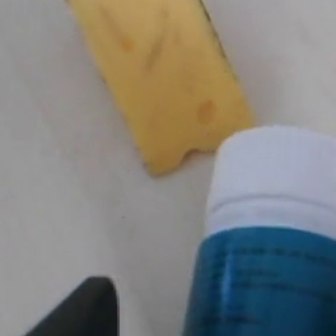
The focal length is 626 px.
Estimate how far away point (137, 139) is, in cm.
17.6
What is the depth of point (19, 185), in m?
0.181
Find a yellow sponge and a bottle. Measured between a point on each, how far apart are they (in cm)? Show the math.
Yellow sponge: pixel (143, 27), depth: about 17.0 cm
Bottle: pixel (271, 307), depth: about 10.9 cm
Offset across the image: about 6.9 cm
Depth offset = 17.0 - 10.9 = 6.1 cm
Straight-line distance = sqrt(offset across the image^2 + depth offset^2) = sqrt(6.9^2 + 6.1^2) = 9.2 cm
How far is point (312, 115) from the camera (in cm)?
18.9
